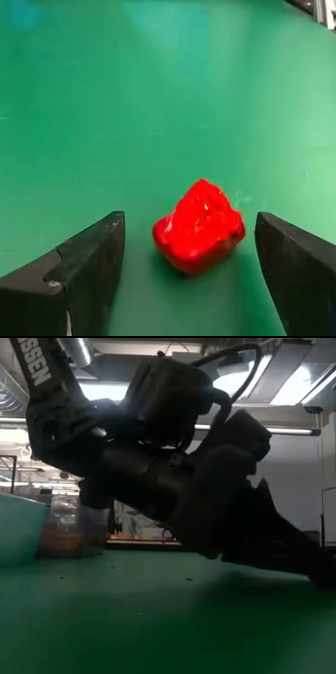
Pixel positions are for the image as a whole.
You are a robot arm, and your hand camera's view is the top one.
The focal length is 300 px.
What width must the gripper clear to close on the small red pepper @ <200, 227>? 3.0 centimeters
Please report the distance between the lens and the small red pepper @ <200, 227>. 10.1 centimeters
